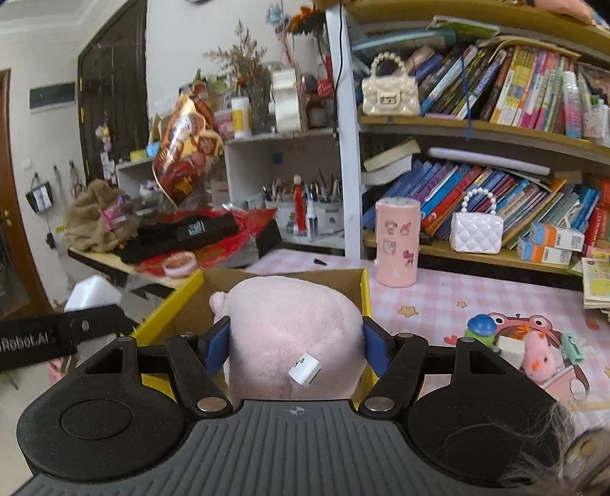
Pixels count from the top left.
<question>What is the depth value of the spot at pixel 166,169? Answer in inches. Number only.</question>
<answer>30.8</answer>
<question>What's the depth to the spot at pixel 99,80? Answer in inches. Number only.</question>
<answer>56.4</answer>
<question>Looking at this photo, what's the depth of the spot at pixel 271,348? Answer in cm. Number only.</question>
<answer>10.7</answer>
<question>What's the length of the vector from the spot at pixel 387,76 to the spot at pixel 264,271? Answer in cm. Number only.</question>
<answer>52.2</answer>
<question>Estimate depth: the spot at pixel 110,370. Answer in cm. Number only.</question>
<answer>6.9</answer>
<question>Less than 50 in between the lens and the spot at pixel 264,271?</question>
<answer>yes</answer>
